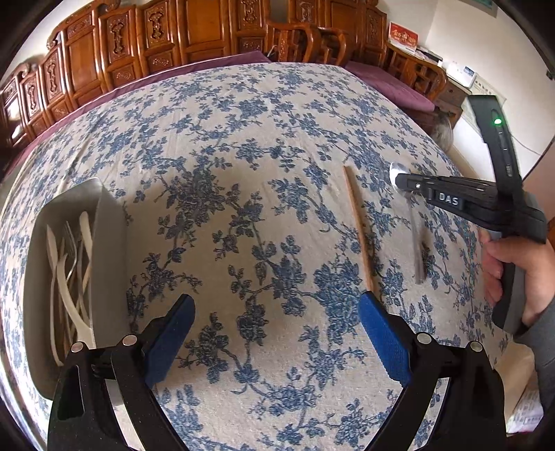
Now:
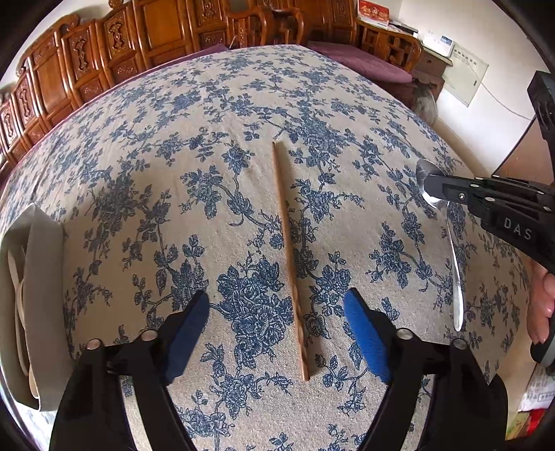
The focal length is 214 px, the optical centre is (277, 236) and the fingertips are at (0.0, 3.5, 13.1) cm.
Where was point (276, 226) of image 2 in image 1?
[354, 235]
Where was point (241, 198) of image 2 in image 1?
[326, 210]
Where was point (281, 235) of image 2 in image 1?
[358, 243]
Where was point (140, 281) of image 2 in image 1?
[237, 271]
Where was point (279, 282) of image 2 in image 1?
[359, 278]
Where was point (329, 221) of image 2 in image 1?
[388, 236]
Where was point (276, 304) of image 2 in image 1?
[357, 295]
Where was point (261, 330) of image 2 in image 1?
[347, 314]
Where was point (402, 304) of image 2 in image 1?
[435, 300]
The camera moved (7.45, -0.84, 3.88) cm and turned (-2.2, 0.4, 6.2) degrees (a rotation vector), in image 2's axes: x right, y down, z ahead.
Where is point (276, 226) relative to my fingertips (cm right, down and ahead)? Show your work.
Same point in image 1: (354, 235)
Lens distortion: small
With the camera's turn undone = (354, 235) rotated by (2.2, -0.4, -6.2) degrees = (351, 219)
Disparity in x = 351 - 276 = 75 px
Pixels from centre = 351 - 277 = 74 px
Depth = (focal length × move right - pixels from centre × move ahead) / disparity = (214 × 7.45 - 74 × 3.88) / 75 = (1594.3 - 287.12) / 75 = 1307.18 / 75 = 17.4 cm
Right of the camera = (x - centre x) × depth / focal length = (276 - 277) × 17.4 / 214 = -0.1 cm
Down from the camera = (y - centre y) × depth / focal length = (226 - 236) × 17.4 / 214 = -0.8 cm
From the fingertips = (right, down, depth) - fingertips = (-0.1, -0.8, 17.4) - (0.0, 3.5, 13.1) = (-0.1, -4.3, 4.3) cm
Is that point where the fingertips would close? no
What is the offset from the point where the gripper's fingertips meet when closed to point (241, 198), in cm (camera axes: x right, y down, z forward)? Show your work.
Same point in image 1: (326, 210)
Lens distortion: small
With the camera's turn undone = (326, 210) rotated by (2.2, -0.4, -6.2) degrees = (321, 197)
Disparity in x = 321 - 241 = 80 px
Pixels from centre = 321 - 277 = 44 px
Depth = (focal length × move right - pixels from centre × move ahead) / disparity = (214 × 7.45 - 44 × 3.88) / 80 = (1594.3 - 170.72) / 80 = 1423.58 / 80 = 17.8 cm
Right of the camera = (x - centre x) × depth / focal length = (241 - 277) × 17.8 / 214 = -3.0 cm
Down from the camera = (y - centre y) × depth / focal length = (198 - 236) × 17.8 / 214 = -3.2 cm
From the fingertips = (right, down, depth) - fingertips = (-3.0, -3.2, 17.8) - (0.0, 3.5, 13.1) = (-3.0, -6.7, 4.7) cm
Is that point where the fingertips would close? no
